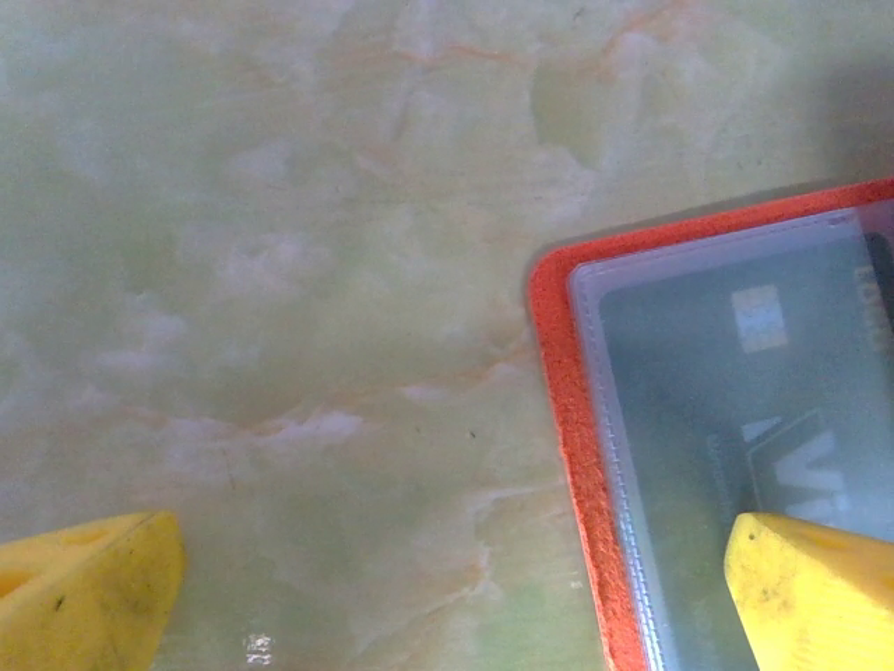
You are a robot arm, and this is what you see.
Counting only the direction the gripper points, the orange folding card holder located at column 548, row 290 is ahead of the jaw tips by 23 millimetres.
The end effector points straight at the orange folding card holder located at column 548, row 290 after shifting 17 millimetres right and 31 millimetres up.
